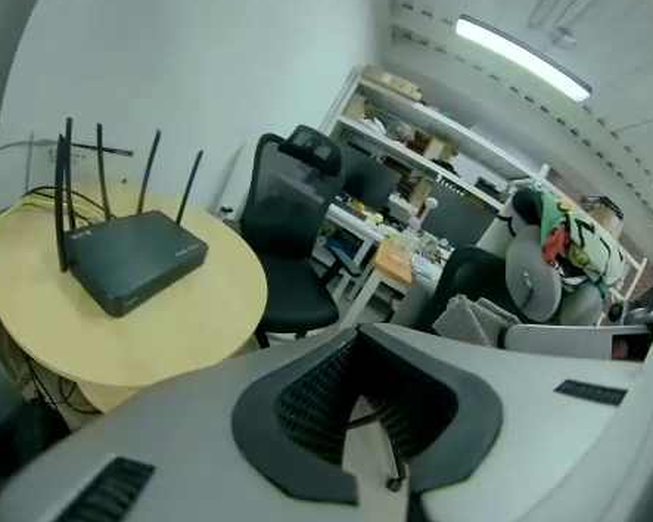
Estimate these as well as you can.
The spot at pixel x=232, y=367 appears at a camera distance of 0.077 meters.
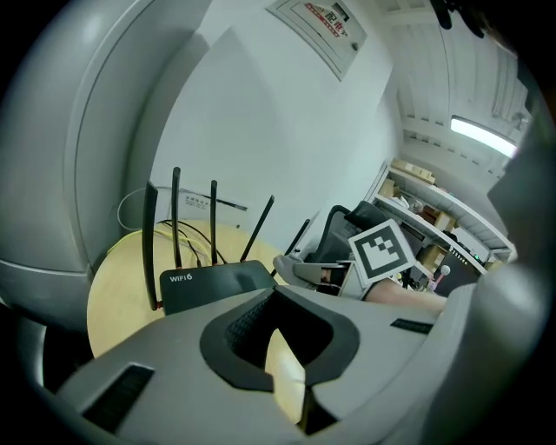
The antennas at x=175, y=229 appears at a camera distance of 0.179 meters.
